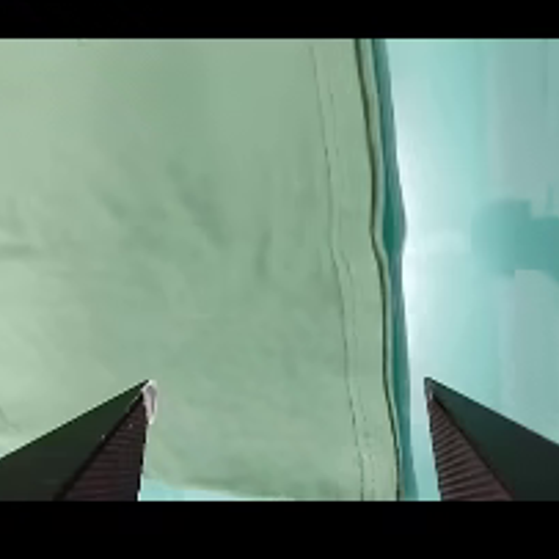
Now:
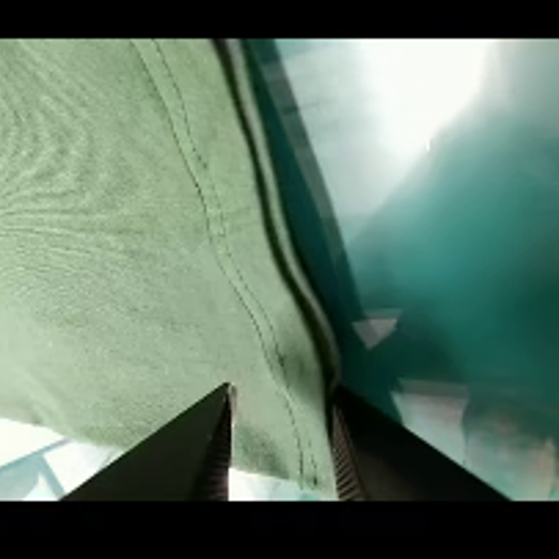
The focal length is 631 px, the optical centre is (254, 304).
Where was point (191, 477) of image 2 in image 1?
on the gripper
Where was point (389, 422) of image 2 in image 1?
on the gripper
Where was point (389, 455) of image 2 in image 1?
on the gripper
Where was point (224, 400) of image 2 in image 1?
on the gripper
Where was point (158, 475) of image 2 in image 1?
on the gripper
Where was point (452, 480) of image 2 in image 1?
on the gripper
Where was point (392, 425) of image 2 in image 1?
on the gripper
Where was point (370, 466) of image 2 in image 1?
on the gripper
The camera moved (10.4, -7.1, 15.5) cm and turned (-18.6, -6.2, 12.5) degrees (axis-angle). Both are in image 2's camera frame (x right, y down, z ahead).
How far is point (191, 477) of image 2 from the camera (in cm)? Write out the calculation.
In image 1: it moves with the camera, so can't triangulate
Depth ≈ 11.3 cm
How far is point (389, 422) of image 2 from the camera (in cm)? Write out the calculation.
In image 1: it moves with the camera, so can't triangulate
Depth ≈ 13.7 cm
